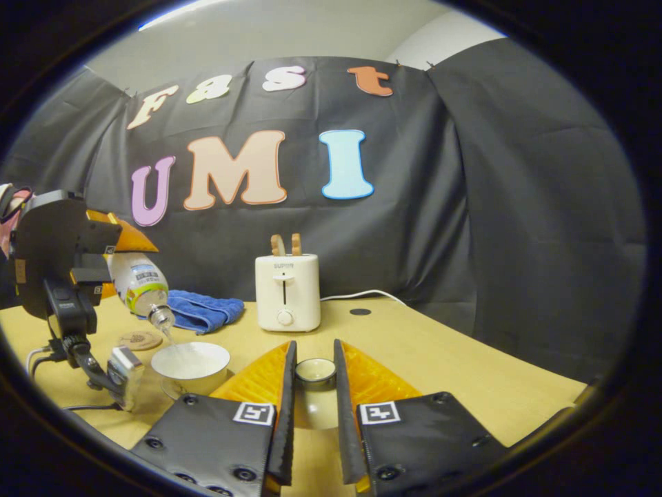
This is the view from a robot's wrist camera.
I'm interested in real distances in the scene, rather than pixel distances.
Straight-line distance, point column 269, row 265 to point column 165, row 121?
=> 100.5 cm
Straight-line distance, point column 235, row 268 to point column 431, row 313?
=> 71.9 cm
Straight-line distance, point column 304, row 261 to point column 485, row 228?
=> 60.9 cm
camera distance: point column 434, row 132 less than point column 485, row 228?
=> no
Farther one, point column 165, row 121 or point column 304, row 261?
=> point column 165, row 121
Report the depth value at point column 269, row 265.
=> 43.1 cm
Distance of point column 235, row 268 from the lens?
=> 73.2 cm
How much distance separates the camera from point column 431, row 313?
=> 71.2 cm
